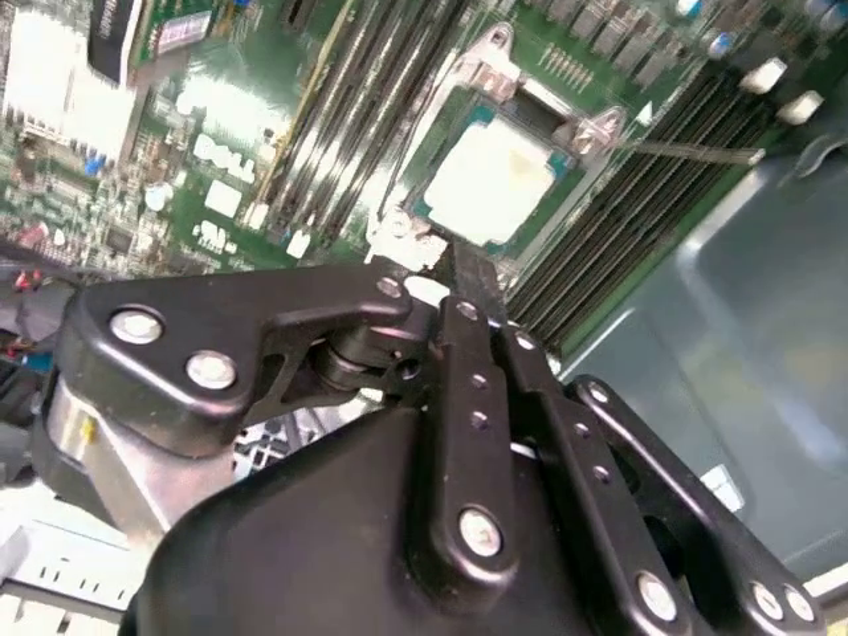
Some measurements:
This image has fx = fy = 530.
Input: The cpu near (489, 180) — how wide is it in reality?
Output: 44 millimetres
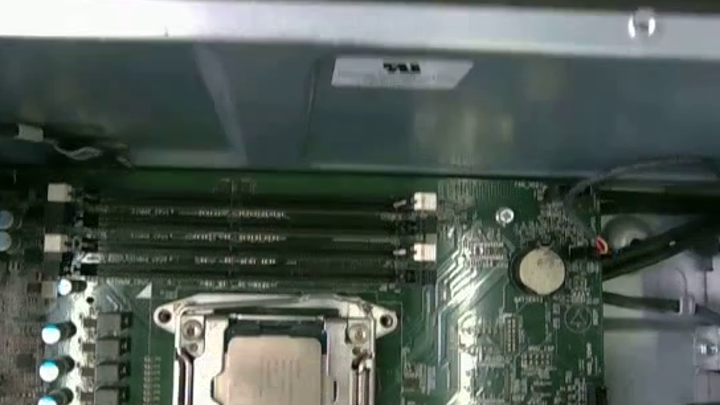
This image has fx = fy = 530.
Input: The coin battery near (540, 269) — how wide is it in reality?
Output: 21 millimetres
